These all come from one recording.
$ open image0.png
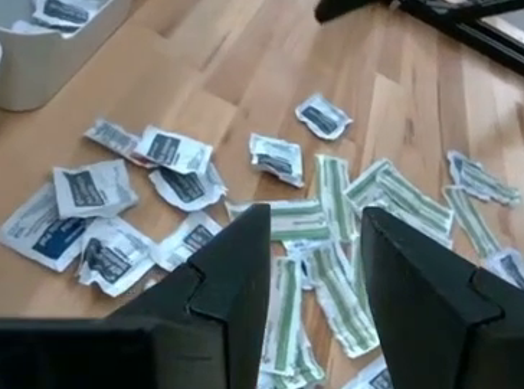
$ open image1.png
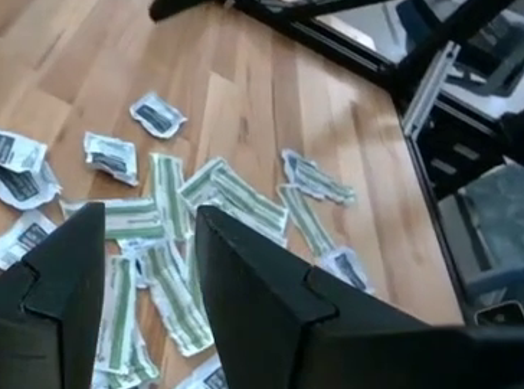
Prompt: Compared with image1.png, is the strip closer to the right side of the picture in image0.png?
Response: Yes

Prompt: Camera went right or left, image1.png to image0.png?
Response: Left

